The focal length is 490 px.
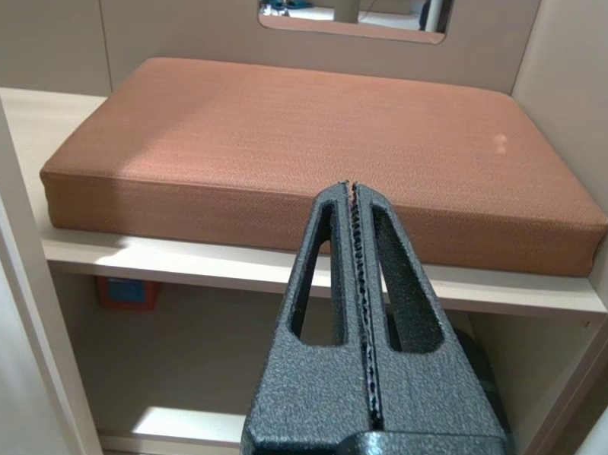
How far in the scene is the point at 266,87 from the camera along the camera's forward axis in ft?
2.697

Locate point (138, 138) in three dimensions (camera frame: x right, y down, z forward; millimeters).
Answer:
(-216, -116, 636)

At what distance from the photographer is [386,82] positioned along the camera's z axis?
900 mm

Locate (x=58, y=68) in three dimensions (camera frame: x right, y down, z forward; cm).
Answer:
(-48.3, -31.4, 95.7)

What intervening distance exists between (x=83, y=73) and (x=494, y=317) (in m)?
0.930

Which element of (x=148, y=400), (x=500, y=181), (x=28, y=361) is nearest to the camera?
(x=28, y=361)

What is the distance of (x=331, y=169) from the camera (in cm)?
61.5

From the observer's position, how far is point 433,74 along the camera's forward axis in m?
0.933

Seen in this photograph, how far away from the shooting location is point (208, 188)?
57.5cm

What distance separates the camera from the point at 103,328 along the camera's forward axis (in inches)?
36.79

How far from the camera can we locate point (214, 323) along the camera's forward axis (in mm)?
957

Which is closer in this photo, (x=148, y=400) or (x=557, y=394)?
(x=557, y=394)

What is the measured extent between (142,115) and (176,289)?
43.9cm

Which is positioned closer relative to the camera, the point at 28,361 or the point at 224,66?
the point at 28,361

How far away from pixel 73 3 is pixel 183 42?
0.671 ft

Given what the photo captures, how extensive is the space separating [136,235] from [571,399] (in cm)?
63.5

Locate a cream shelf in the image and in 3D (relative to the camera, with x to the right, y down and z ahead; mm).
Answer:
(194, 257), at (-134, 37, 598)

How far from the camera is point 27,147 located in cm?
78.6

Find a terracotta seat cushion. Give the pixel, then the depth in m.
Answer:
(316,148), 0.658 m
